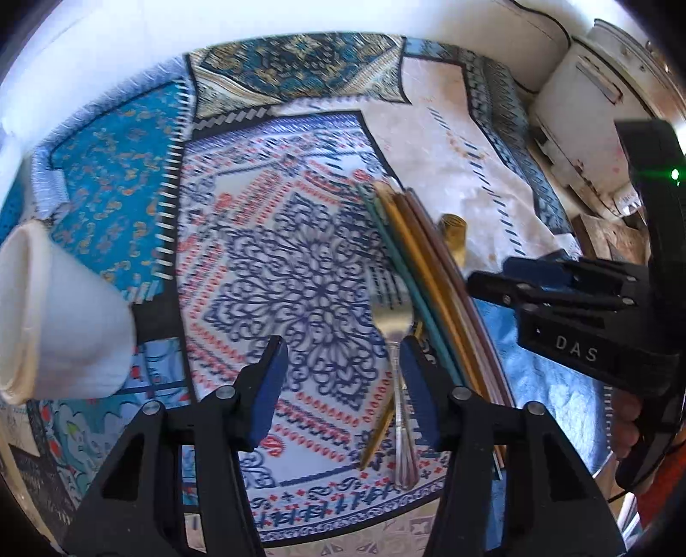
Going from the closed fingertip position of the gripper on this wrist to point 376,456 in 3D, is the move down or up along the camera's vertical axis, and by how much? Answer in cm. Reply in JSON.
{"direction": "down", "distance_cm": 7.3}

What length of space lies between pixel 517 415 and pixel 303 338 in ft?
0.39

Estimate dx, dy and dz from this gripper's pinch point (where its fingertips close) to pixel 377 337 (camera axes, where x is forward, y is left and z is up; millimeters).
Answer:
(26, -21, -2)

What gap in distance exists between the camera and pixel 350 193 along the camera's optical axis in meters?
0.19

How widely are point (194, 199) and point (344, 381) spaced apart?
0.16 meters

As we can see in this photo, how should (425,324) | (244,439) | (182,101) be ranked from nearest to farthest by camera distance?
(244,439) < (425,324) < (182,101)

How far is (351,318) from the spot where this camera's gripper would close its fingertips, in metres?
0.03

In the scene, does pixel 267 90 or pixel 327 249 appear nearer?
pixel 327 249

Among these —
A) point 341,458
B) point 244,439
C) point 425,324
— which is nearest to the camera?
point 244,439

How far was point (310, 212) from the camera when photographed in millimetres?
178

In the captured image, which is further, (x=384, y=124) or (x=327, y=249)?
(x=384, y=124)

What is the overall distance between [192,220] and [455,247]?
0.618ft

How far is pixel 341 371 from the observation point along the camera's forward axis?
146mm

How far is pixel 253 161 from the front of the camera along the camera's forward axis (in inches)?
7.41

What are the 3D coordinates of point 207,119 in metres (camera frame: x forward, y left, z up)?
(0.201, 0.134, 0.154)

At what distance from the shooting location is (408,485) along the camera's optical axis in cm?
12.4

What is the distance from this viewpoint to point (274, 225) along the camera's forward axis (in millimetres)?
172

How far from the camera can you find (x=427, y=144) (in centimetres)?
22.4

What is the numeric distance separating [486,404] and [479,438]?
1.6cm

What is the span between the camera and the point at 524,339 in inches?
3.77

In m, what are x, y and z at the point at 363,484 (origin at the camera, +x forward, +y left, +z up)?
(0.122, -0.012, -0.126)

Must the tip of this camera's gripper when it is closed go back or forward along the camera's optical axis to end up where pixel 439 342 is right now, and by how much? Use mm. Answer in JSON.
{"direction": "forward", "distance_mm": 22}

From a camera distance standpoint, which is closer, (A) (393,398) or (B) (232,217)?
(A) (393,398)

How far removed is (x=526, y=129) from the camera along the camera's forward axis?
0.25m

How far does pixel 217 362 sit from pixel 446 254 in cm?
15.8

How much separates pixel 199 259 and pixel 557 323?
0.20 meters

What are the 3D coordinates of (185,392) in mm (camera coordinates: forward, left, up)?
(125, 94, -69)
